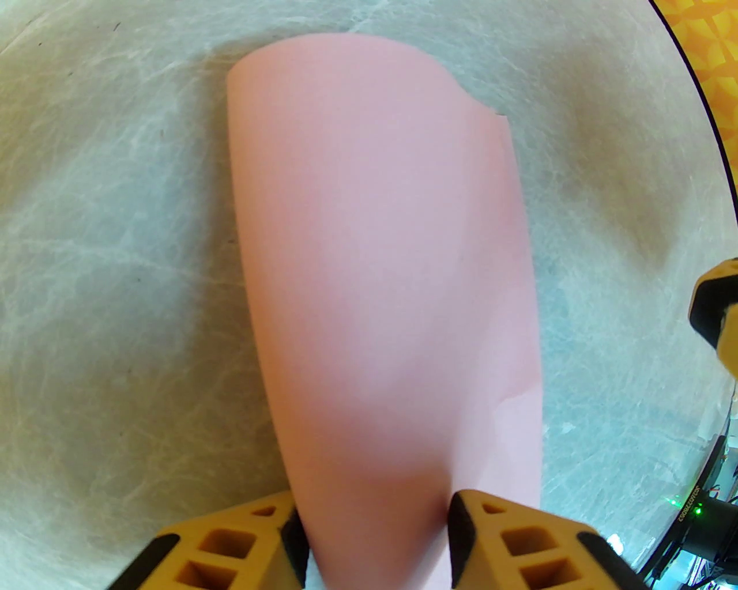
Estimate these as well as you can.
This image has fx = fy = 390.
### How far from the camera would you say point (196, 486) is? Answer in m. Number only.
0.081

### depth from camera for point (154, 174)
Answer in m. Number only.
0.074

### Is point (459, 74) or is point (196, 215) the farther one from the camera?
point (459, 74)

